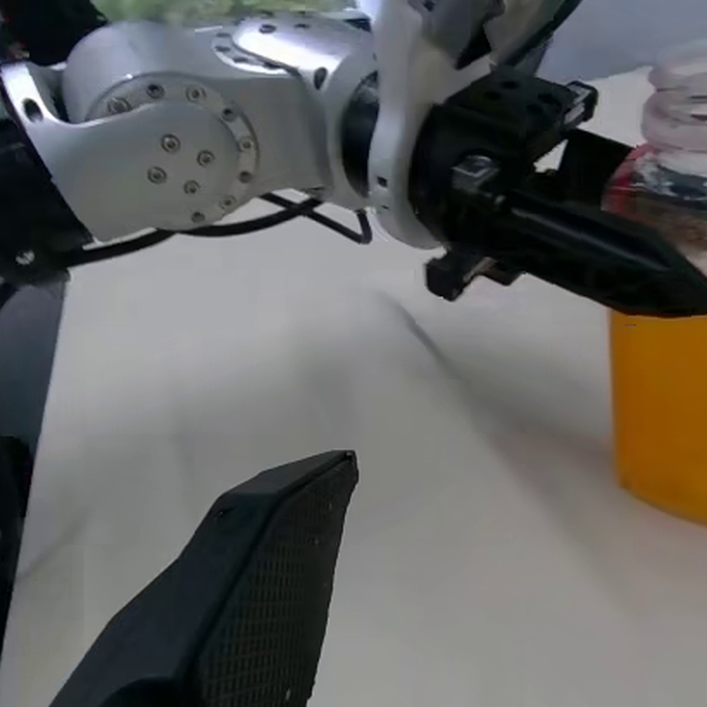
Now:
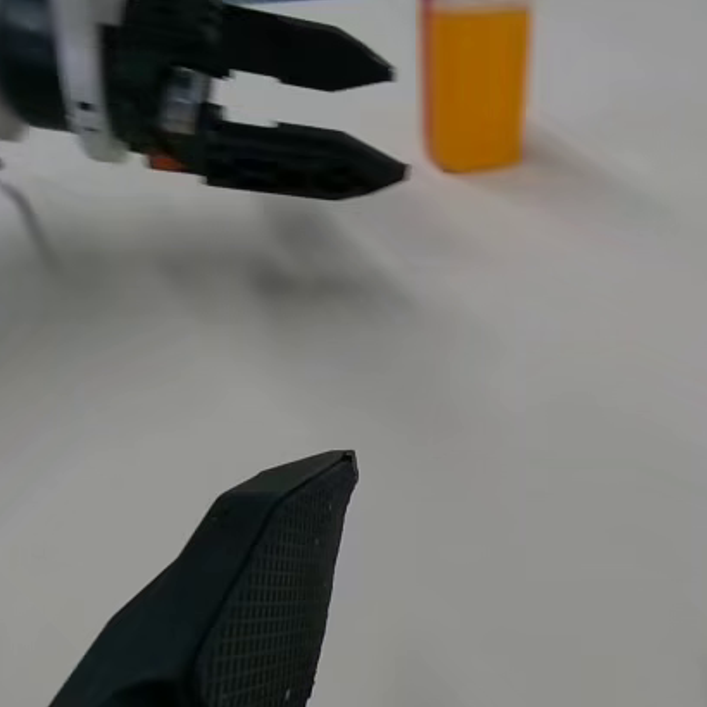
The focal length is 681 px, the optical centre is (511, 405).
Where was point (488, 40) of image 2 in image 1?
hidden
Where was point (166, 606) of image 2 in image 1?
on the gripper
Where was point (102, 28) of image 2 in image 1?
moved
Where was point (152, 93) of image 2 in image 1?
moved
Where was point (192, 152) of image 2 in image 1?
moved
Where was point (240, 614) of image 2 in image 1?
on the gripper
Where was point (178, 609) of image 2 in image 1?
on the gripper
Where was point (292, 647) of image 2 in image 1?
on the gripper
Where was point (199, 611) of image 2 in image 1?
on the gripper
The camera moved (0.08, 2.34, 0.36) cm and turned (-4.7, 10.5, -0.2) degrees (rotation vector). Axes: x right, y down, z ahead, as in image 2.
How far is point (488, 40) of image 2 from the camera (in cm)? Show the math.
In image 1: hidden, so can't triangulate
Depth ≈ 36.1 cm
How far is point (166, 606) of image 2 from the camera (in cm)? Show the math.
In image 1: it moves with the camera, so can't triangulate
Depth ≈ 6.2 cm
